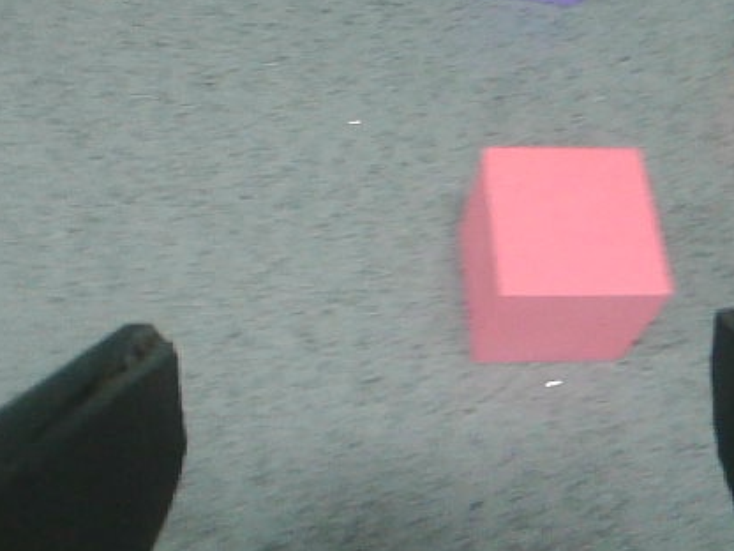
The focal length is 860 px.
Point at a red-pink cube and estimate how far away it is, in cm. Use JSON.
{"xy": [569, 278], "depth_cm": 29.1}
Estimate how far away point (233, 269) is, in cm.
34.3
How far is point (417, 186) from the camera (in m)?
0.38
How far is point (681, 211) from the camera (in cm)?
38.7
